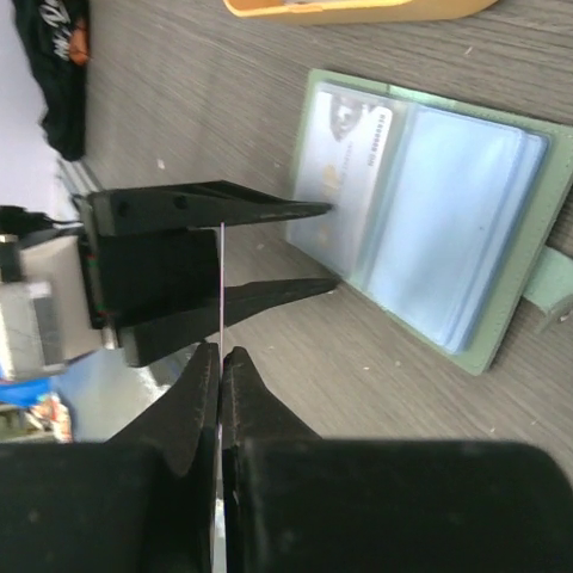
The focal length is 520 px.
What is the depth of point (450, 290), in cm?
22.2
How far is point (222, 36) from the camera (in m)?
0.387
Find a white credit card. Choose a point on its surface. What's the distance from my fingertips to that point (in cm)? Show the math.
Where the fingertips would meet: pixel (219, 355), depth: about 14.9 cm
White credit card: pixel (350, 118), depth: about 26.4 cm
Ahead = object depth - fingertip depth = 26.4 - 14.9 = 11.5 cm
Right of the fingertips: about 6.5 cm
Down from the fingertips: about -10.7 cm
Distance = sqrt(ahead^2 + right^2 + down^2) = sqrt(11.5^2 + 6.5^2 + (-10.7)^2) = 17.0 cm
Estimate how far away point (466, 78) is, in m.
0.218
